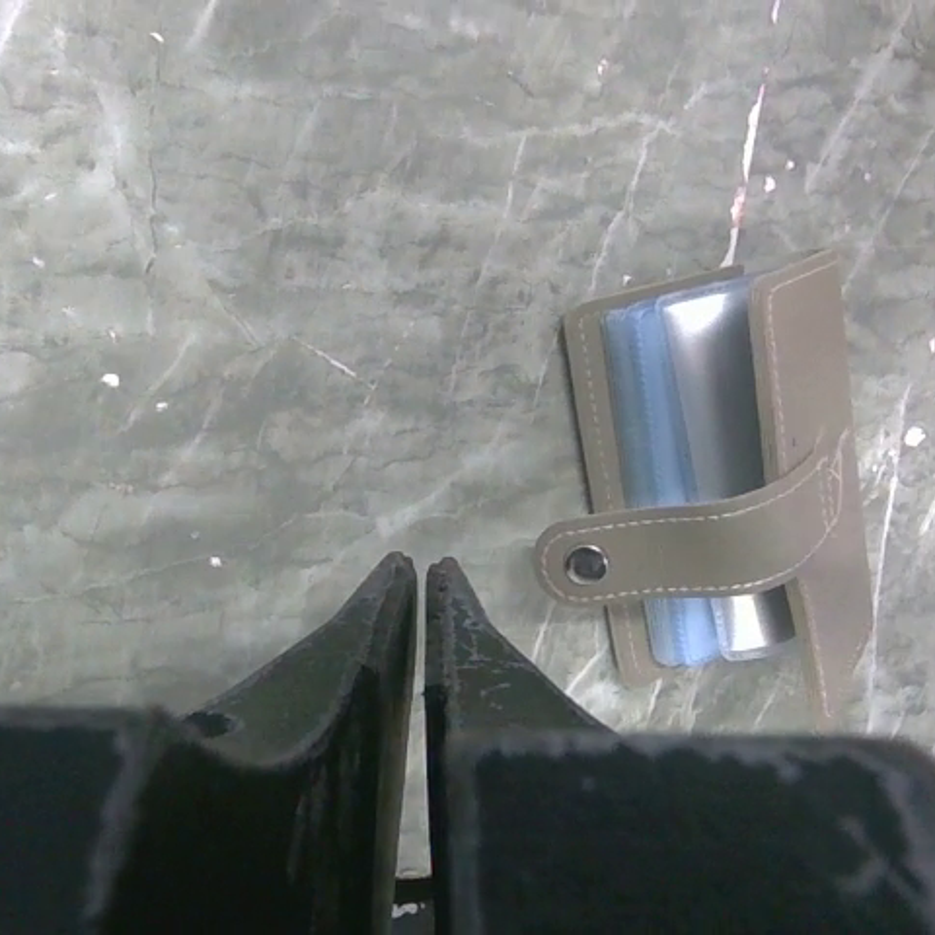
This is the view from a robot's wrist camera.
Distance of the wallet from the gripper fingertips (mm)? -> ~65 millimetres
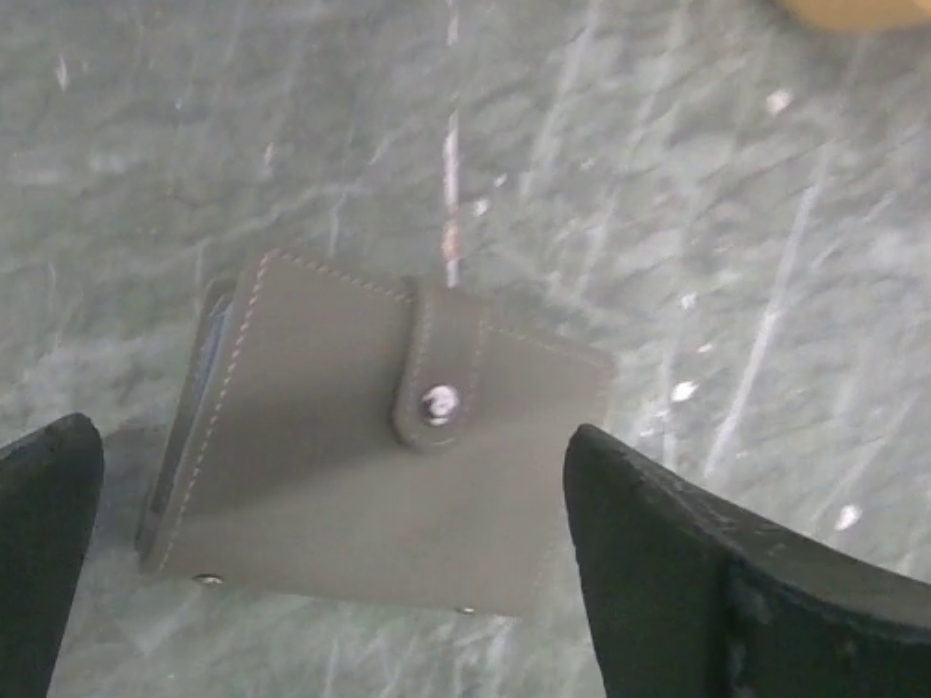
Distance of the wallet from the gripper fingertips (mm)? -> ~36 millimetres
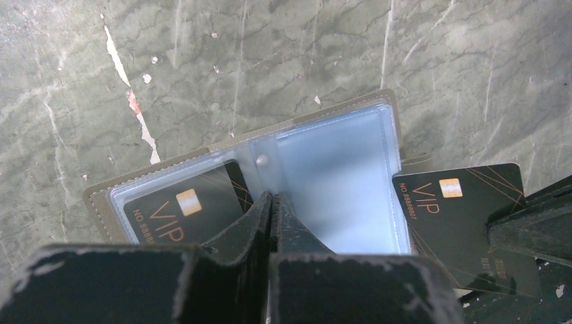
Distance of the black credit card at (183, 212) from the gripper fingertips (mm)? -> ~44 millimetres
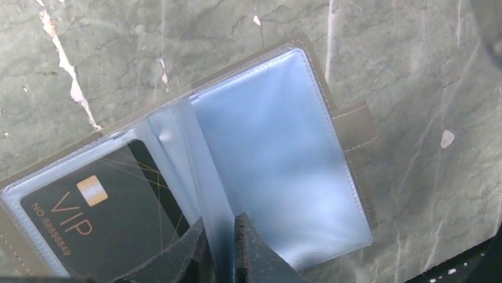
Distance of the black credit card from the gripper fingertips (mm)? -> ~55 millimetres
